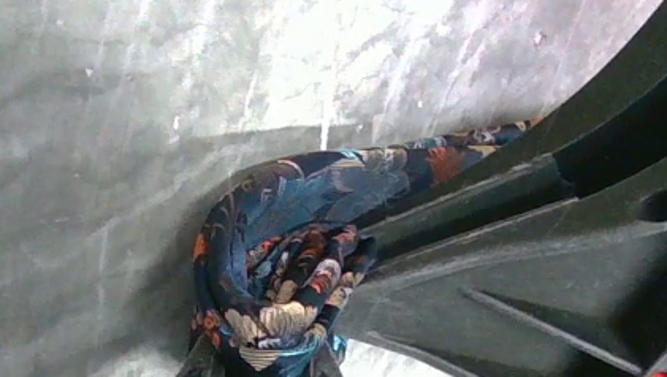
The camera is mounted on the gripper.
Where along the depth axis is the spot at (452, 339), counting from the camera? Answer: 169 mm, roughly.
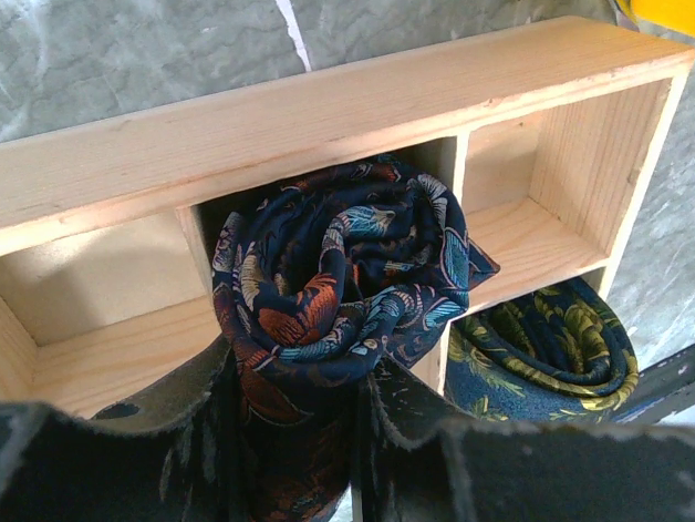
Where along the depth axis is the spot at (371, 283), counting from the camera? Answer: 121 mm, roughly.
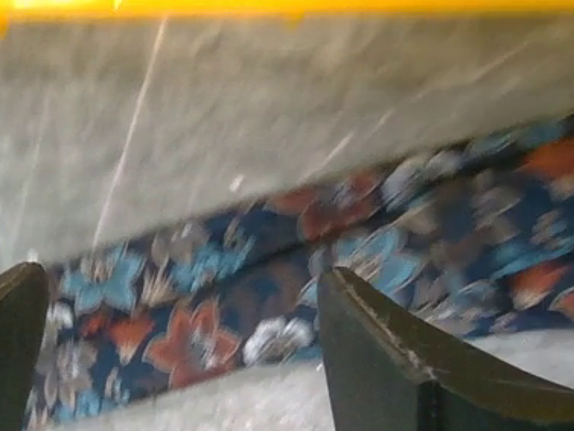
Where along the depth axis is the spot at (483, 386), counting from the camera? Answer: 82 mm, roughly.
